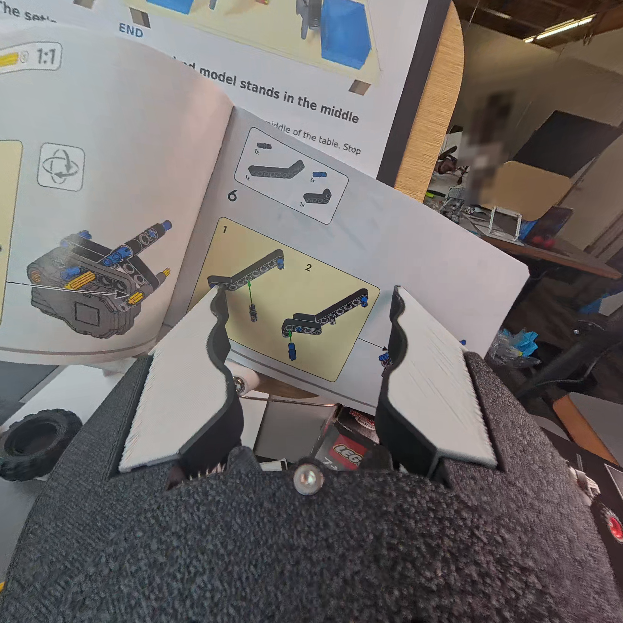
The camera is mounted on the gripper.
Input: In this picture, how far from the camera is the point at column 44, row 419 in m?
Output: 0.23
Input: How far away does the point at column 524, row 53 sit from the point where this was shot in m?
Output: 2.62
Input: How far is the point at column 618, row 188 to the point at column 485, row 238 in m?
Output: 3.58
Input: What's the z-distance of the point at column 159, row 298 from the camera in m?
Output: 0.14
Input: Tell me if the point at column 267, row 80 is beyond 0.2 m from the camera. Answer yes or no.
Output: no
Input: What distance separates the point at column 618, row 188 from the camera in m?
Output: 3.17
Input: What's the depth to the point at column 485, row 238 in m?
Output: 1.33
